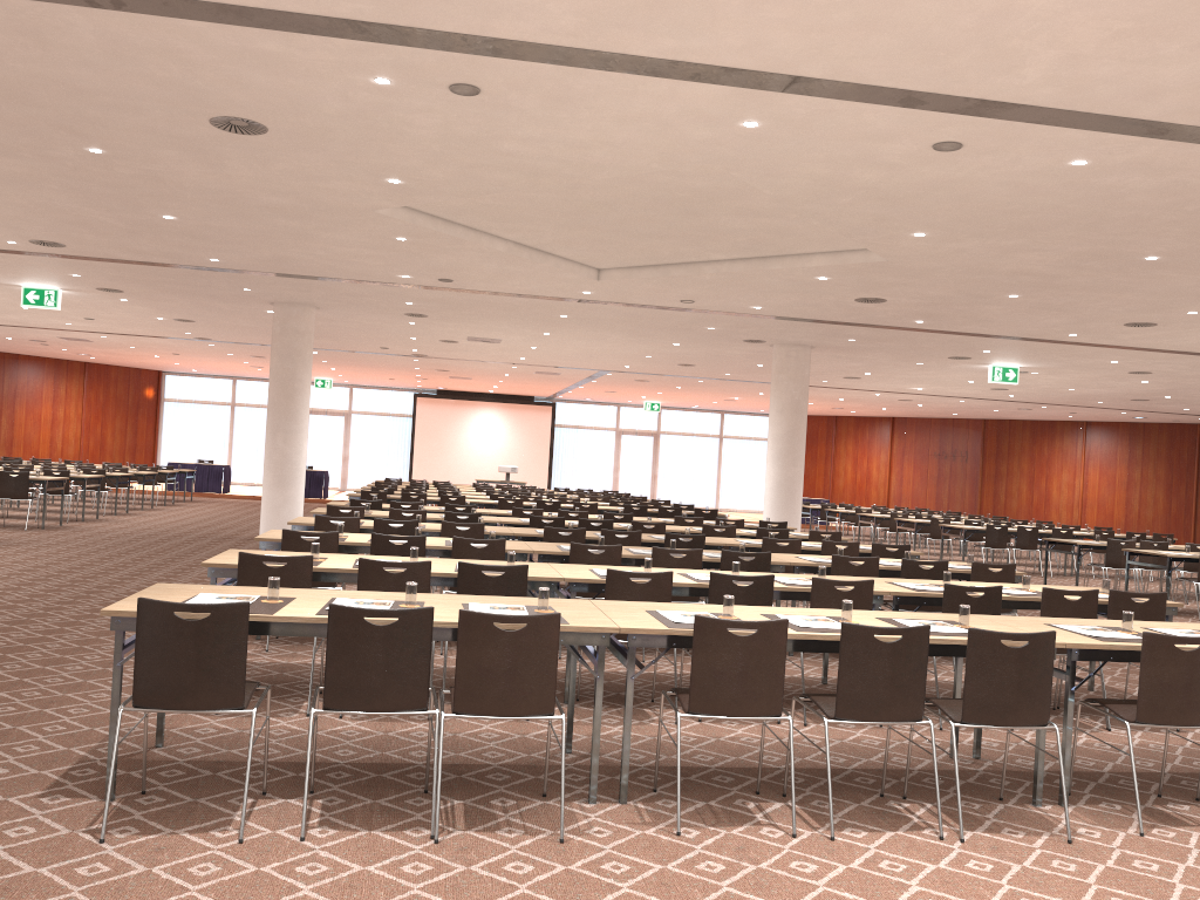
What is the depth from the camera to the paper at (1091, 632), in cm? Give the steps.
Opposite edges: (1054, 627), (1141, 637)
Real size across the view ≈ 48.0 cm
Size in the image = √((1141 - 1054)² + (637 - 627)²) = 88 px
Focal length ≈ 1040 px
Depth = focal length · real size / size in the image = 1040 · 48.0 / 88 = 567.3 cm
